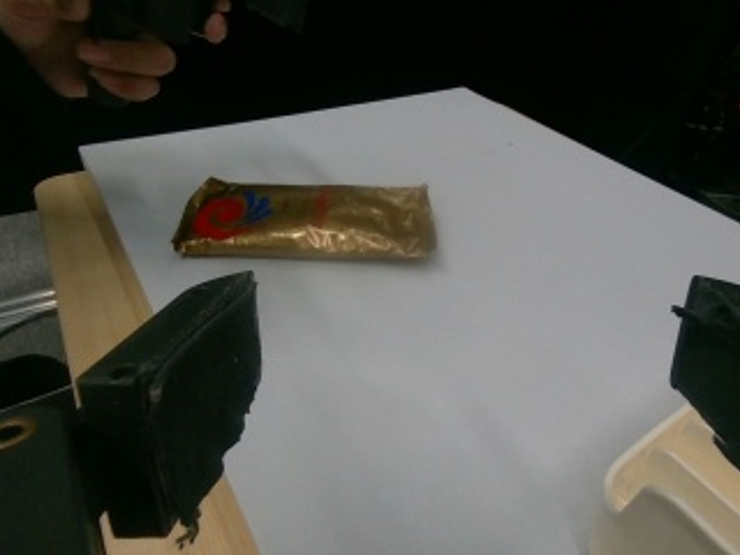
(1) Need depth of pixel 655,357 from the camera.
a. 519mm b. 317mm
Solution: b
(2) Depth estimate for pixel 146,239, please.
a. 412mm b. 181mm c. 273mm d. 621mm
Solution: a
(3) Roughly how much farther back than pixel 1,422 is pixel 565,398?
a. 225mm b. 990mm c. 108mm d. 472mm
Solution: a
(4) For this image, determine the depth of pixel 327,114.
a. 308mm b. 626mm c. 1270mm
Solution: b
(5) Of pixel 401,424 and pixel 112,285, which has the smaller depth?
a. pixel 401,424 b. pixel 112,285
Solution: a
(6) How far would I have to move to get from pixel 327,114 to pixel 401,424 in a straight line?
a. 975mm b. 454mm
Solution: b
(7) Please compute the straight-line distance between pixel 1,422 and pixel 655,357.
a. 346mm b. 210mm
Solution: a
